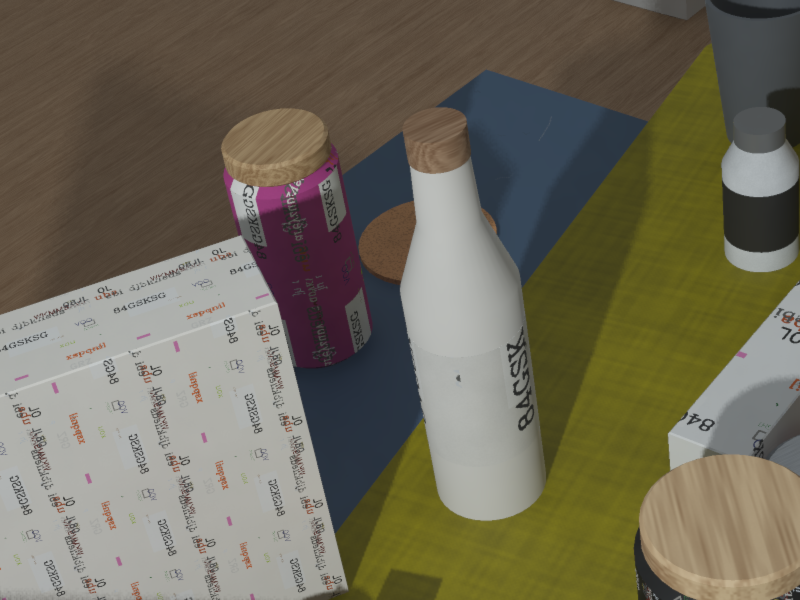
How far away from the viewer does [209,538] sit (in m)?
0.808

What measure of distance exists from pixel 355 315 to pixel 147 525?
0.244m

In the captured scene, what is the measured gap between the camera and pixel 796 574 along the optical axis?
68.2cm

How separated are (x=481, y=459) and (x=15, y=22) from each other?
241.9 centimetres

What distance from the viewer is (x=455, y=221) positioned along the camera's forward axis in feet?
2.574

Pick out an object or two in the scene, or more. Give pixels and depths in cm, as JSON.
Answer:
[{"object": "bottle", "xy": [760, 193], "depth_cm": 98.0}]

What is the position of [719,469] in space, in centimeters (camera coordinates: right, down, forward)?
(14.0, 7.4, 72.8)

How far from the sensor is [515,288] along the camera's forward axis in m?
0.814

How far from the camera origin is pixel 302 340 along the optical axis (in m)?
0.987

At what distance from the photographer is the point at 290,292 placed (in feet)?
3.165

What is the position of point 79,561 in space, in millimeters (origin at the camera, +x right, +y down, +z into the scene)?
(-151, 124, 787)

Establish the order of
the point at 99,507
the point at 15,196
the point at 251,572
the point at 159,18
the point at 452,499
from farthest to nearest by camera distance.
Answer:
the point at 159,18 > the point at 15,196 > the point at 452,499 > the point at 251,572 > the point at 99,507

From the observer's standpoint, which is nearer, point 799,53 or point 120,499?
point 120,499

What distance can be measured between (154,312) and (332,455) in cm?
22.4

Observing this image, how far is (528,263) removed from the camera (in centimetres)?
105.8

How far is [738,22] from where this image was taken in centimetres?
104.6

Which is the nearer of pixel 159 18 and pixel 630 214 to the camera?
pixel 630 214

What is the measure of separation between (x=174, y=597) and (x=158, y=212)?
1734 mm
